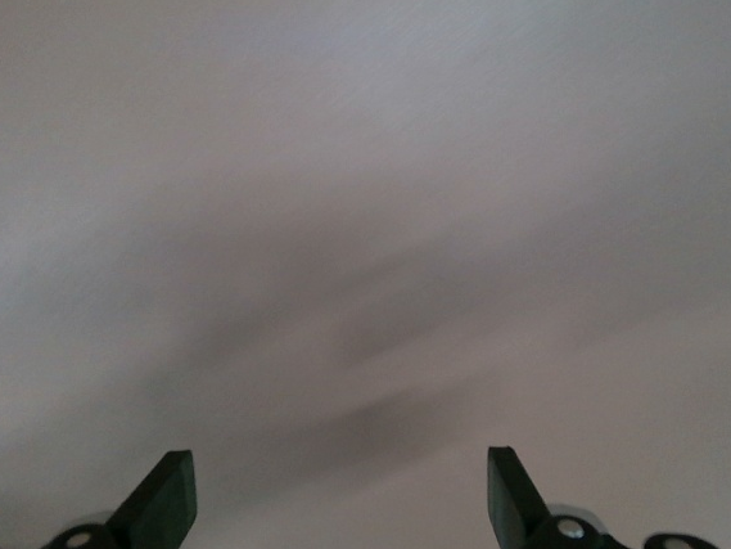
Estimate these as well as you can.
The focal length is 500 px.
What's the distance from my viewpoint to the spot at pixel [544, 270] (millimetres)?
214
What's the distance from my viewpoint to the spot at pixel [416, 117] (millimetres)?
195
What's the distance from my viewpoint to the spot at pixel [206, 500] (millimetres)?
235
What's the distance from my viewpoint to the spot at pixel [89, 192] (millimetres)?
197
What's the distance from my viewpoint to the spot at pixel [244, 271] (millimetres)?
208
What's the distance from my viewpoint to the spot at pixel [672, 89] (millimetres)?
197
